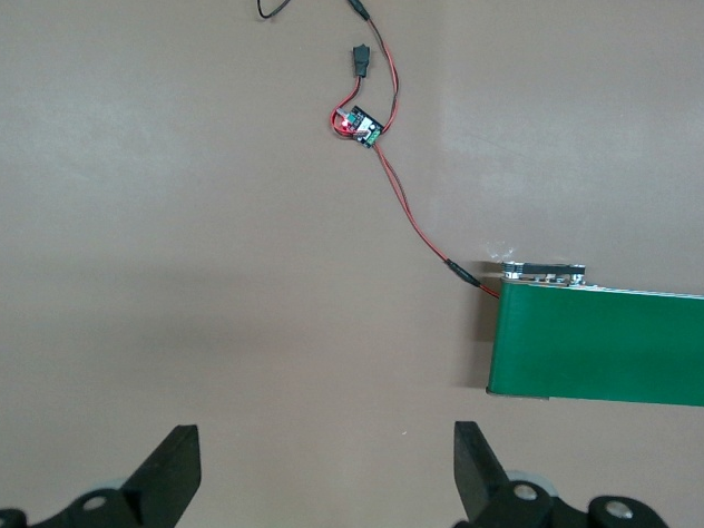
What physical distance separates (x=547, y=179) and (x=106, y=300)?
25.38 inches

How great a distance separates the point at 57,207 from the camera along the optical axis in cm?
59.6

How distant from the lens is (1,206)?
0.59m

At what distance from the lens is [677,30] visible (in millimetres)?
570

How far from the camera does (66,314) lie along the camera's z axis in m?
0.62

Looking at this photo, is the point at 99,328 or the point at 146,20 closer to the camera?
the point at 146,20

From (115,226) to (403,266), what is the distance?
1.333ft

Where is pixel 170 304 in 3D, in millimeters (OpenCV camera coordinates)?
(-258, 58, 616)

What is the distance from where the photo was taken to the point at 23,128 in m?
0.58

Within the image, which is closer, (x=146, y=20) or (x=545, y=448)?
(x=146, y=20)

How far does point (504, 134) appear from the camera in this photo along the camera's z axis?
0.59 m

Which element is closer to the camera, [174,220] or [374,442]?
[174,220]

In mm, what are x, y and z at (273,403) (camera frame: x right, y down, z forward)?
(-116, 208, 638)

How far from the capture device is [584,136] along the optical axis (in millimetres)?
588

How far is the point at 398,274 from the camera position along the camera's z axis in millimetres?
613

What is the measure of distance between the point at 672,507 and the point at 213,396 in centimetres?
73.5

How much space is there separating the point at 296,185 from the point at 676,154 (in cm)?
52.9

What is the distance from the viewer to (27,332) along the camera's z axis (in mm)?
620

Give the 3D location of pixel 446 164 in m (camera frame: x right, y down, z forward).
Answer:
(0.129, -0.137, 0.593)

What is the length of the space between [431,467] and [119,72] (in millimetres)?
715

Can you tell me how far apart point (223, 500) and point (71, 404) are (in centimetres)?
26.9
